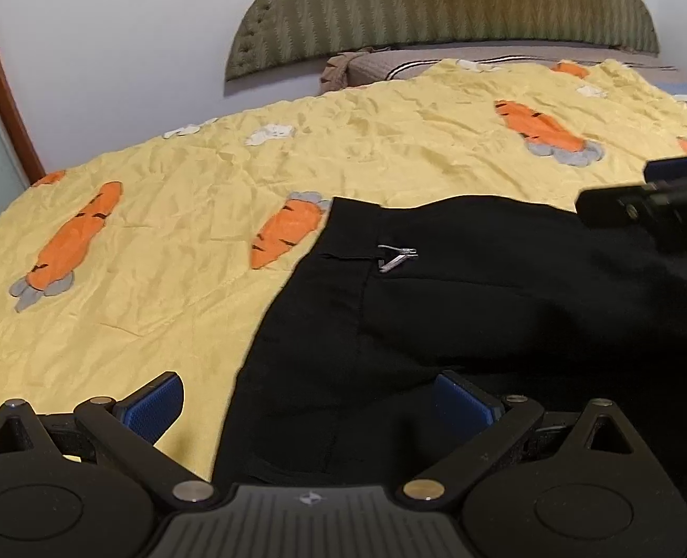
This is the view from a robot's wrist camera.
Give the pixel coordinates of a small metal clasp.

(398,258)

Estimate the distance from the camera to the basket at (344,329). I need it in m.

I don't see the basket anywhere in the frame.

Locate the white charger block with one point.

I can't see the white charger block here.

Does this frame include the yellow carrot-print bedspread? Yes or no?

yes

